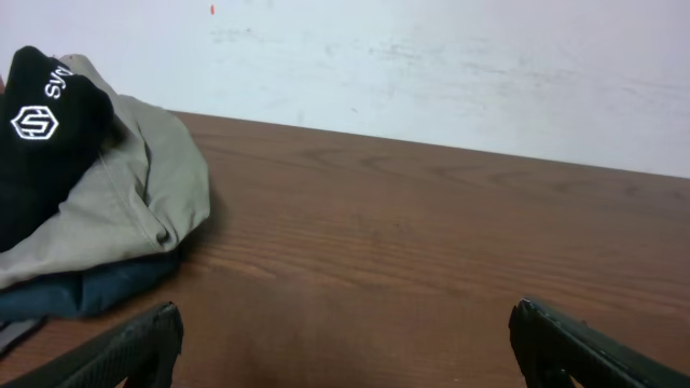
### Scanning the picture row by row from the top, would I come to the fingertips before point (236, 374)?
Yes.

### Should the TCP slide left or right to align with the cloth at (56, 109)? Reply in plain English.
The cloth at (56, 109) is positioned to the gripper's left.

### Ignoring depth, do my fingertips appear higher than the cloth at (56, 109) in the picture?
No.

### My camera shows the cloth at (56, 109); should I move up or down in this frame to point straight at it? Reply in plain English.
Going by the hand-eye camera, the hand must shift toward the cloth at (56, 109) up.

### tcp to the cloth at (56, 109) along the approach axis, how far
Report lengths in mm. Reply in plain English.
The fingertips would draw level with the cloth at (56, 109) after a forward move of 154 millimetres.

